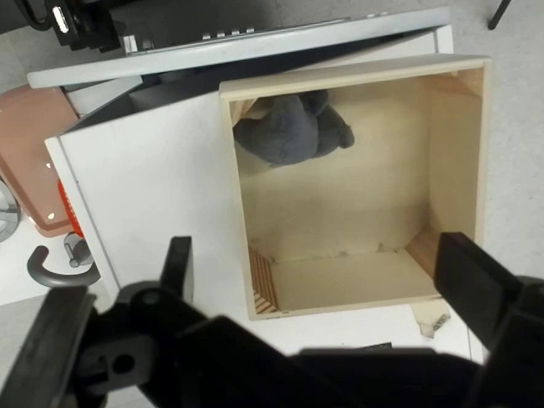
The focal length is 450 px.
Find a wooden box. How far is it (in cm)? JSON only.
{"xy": [346, 214], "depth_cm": 30.0}
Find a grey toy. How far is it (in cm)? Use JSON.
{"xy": [302, 129], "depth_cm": 23.0}
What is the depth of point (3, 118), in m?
0.662
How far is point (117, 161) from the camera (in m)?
0.293
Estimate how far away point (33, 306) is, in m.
1.350
